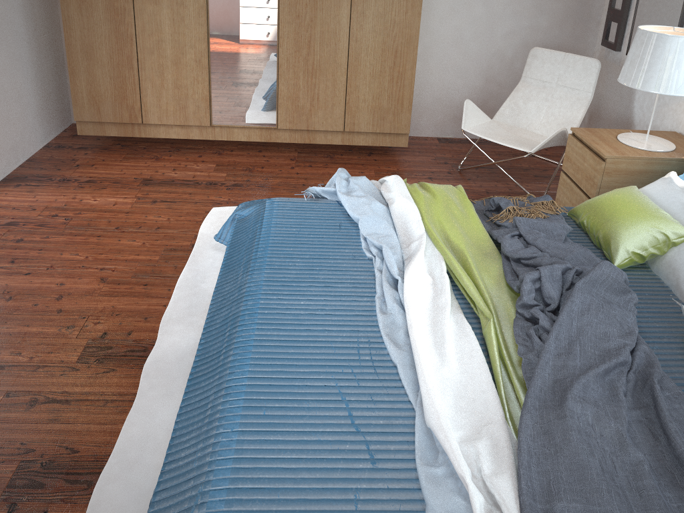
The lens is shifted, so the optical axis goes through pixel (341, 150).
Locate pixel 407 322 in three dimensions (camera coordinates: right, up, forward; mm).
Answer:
(201, -525, 1776)

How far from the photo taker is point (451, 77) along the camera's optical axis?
172 inches

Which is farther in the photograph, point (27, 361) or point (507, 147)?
point (507, 147)

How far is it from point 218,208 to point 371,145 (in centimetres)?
119

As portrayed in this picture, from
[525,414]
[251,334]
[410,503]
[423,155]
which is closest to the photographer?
[410,503]

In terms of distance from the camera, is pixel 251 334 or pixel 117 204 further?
pixel 117 204

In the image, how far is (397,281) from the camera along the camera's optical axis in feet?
6.81

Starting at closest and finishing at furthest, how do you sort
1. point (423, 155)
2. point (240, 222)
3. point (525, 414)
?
point (525, 414), point (240, 222), point (423, 155)

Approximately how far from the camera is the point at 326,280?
2.11m

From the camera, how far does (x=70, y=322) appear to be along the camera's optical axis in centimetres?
228

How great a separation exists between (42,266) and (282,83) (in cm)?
176

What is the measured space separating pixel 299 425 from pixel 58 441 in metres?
0.82

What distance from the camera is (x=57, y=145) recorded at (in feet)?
13.1

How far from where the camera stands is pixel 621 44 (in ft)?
12.9

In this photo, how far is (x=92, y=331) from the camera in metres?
2.23

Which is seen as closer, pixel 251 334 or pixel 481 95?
pixel 251 334

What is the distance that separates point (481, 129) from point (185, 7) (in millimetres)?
2013

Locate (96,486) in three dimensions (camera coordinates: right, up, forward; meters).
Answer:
(-0.68, -0.93, 1.61)

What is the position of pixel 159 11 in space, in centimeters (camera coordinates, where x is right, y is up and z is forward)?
(-111, 85, 355)

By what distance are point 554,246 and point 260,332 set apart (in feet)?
3.60

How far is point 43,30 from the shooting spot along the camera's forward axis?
3884 millimetres

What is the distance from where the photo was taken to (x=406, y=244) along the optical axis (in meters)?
2.31

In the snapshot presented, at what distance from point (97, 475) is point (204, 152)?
2.52 metres
